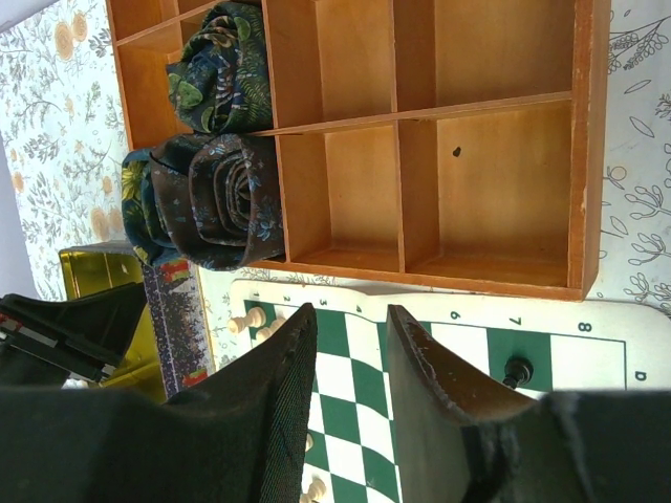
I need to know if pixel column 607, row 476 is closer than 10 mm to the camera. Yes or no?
No.
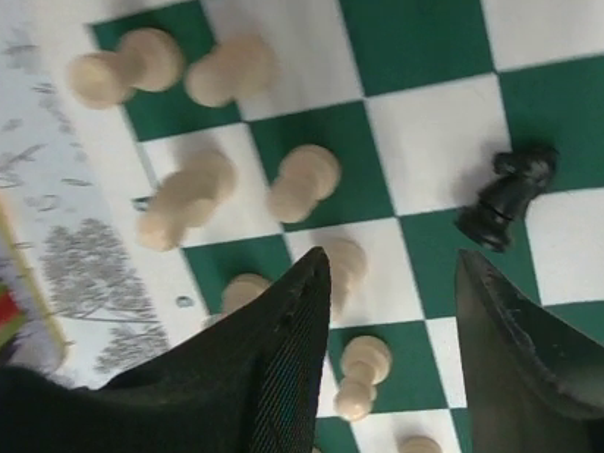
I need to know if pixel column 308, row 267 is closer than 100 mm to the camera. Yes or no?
No.
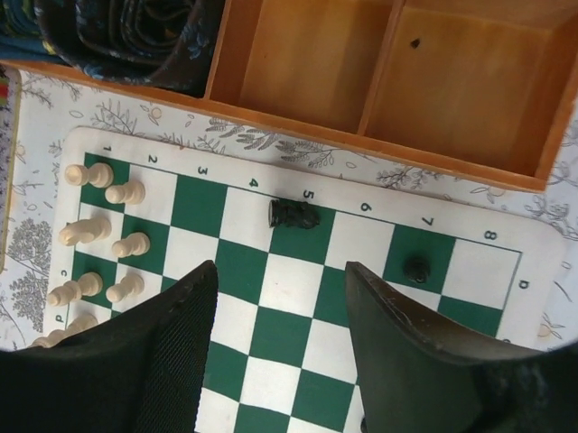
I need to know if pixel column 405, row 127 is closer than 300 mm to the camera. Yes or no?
Yes.
